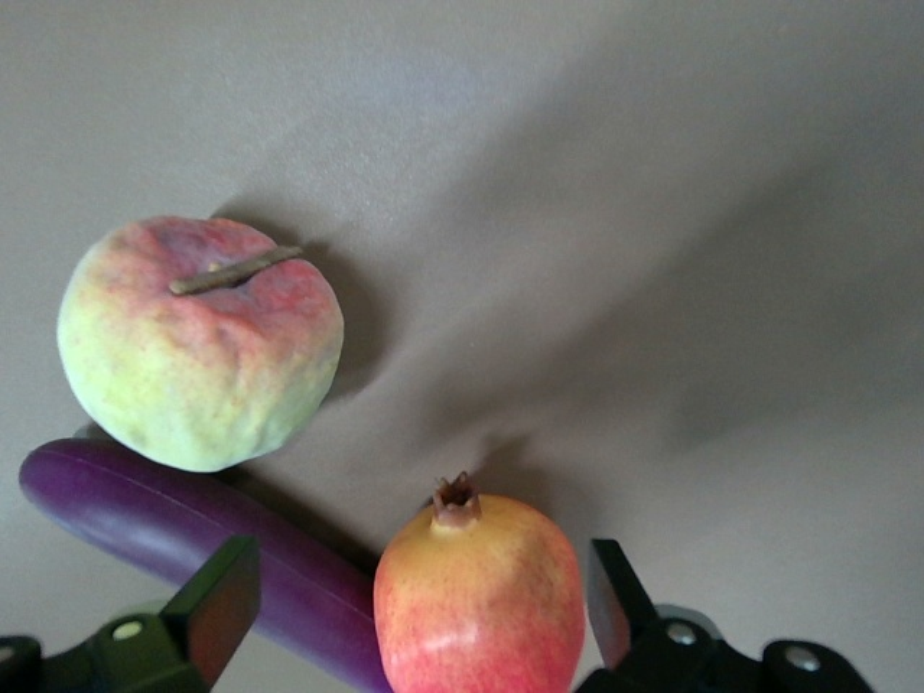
Operator: Where would you grab the peach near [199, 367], its right or left side, to pull it in toward the middle of the image?
Robot: Right
Operator: If you stood behind the camera looking the way it points, which hand would be on the side of the peach: left or right?
Robot: Left
Operator: Calling sorted(objects, key=lambda o: o.y) on pixel coordinates with y pointing down, which is last, the peach or the eggplant?
Robot: The eggplant
